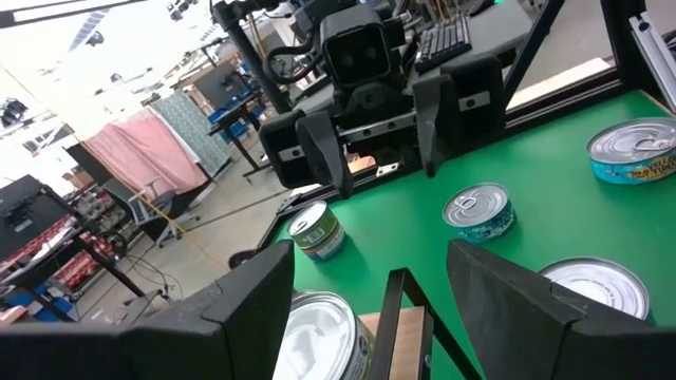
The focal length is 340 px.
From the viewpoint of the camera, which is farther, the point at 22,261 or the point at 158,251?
the point at 158,251

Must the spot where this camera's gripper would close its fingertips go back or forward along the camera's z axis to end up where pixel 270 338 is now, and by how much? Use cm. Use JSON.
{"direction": "back", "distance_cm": 2.8}

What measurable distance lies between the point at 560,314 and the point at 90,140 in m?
5.769

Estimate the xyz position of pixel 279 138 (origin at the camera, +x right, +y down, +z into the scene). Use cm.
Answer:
(-5.0, -4.4, 27.9)

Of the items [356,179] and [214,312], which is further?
[356,179]

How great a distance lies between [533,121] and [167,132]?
5719 millimetres

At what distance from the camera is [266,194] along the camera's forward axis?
4120 mm

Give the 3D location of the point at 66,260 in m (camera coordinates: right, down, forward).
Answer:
(-2.226, 0.543, 2.739)

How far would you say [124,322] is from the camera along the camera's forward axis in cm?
307.2

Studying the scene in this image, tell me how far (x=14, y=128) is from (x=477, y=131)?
5.733 metres

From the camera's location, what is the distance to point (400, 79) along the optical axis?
0.266 metres

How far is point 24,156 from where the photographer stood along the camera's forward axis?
165.44 inches

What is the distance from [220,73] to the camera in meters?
4.420

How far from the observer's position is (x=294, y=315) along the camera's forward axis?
21.8 cm

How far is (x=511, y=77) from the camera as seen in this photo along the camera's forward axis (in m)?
0.529

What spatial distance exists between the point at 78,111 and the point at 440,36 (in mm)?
5202

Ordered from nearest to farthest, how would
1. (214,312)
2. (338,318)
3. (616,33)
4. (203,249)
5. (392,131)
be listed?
(214,312), (338,318), (392,131), (616,33), (203,249)

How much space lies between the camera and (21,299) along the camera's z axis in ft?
8.759

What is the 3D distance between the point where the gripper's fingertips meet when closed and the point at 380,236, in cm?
45.8

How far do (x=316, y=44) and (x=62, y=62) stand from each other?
221.27 inches

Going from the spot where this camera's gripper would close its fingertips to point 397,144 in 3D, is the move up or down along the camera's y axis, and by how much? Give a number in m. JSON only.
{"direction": "up", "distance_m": 0.059}

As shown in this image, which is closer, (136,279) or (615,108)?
(615,108)

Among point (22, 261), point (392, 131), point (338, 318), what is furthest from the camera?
point (22, 261)

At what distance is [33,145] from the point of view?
427.0cm

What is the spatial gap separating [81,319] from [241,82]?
331.3 cm

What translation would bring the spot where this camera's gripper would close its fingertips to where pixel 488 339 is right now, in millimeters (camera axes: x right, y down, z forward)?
(25, 16, -28)

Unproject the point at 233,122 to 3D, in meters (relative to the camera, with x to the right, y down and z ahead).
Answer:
(-1.475, -0.968, 4.709)
